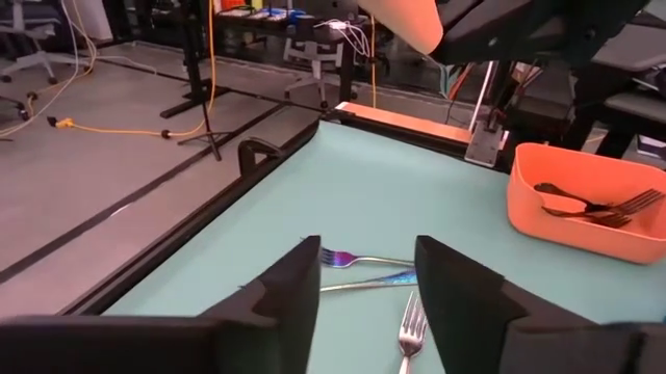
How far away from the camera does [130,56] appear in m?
3.79

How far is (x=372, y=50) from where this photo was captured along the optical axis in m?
2.11

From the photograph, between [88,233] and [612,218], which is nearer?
[612,218]

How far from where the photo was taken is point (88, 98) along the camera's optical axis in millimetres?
2864

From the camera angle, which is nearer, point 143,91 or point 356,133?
point 356,133

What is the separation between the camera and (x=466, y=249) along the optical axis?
429 mm

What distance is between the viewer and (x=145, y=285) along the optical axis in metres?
0.36

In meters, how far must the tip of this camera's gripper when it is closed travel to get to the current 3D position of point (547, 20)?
0.12

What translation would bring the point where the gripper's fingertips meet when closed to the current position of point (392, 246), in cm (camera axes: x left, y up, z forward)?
(-6.2, -5.3, 31.8)

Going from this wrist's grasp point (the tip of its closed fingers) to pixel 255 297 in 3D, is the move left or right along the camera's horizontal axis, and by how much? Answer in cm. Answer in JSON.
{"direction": "left", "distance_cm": 2.6}

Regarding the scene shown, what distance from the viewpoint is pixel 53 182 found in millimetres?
1891

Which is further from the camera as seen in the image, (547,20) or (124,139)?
(124,139)

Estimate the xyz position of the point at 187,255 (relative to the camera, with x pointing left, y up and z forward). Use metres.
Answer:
(0.176, -0.077, 0.399)

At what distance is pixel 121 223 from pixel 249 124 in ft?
3.95

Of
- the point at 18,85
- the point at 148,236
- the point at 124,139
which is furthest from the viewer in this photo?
the point at 18,85

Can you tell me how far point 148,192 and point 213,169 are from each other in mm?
382

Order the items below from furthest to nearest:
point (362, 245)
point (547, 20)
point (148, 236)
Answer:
point (148, 236) → point (362, 245) → point (547, 20)

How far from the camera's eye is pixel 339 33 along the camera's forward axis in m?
1.89

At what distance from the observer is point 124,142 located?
2.28 m

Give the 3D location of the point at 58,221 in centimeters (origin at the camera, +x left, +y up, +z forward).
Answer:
(136.5, -15.5, 163.9)

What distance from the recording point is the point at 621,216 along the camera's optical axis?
0.48 meters

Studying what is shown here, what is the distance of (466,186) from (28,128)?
10.019ft

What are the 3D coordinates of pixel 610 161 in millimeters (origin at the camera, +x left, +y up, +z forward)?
(-393, 41, 477)

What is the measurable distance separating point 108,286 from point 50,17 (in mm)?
3964

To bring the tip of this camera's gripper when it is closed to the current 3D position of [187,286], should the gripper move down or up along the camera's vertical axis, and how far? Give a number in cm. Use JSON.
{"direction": "down", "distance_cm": 8.5}

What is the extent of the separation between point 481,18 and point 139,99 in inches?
132.35

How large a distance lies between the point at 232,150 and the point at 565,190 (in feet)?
6.77
